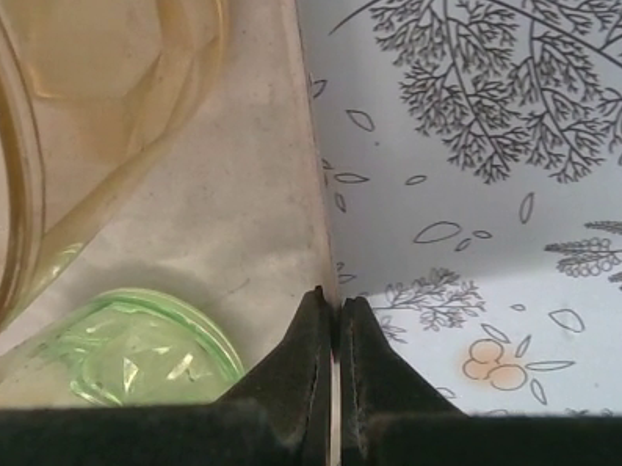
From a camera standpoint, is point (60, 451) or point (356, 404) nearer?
point (60, 451)

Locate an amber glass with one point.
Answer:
(16,91)

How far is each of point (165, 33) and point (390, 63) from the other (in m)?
0.048

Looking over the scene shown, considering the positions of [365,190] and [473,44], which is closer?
[473,44]

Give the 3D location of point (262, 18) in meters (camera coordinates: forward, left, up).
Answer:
(0.127, 0.010, 0.044)

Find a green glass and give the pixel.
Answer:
(143, 350)

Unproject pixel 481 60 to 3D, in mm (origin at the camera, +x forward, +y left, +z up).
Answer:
(123, -35, 35)

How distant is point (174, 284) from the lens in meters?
0.165

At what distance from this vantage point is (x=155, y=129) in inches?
5.50

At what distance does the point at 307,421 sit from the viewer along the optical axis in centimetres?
7.5

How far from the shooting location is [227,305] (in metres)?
0.165

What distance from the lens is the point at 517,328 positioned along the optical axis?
0.149m

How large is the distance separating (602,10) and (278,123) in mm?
69

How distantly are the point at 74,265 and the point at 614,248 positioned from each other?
0.136 m

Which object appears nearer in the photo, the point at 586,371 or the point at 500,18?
the point at 500,18

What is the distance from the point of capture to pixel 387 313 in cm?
15.7

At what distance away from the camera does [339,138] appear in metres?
0.138

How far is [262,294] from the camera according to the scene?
0.161 meters

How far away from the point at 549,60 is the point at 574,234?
0.040 m
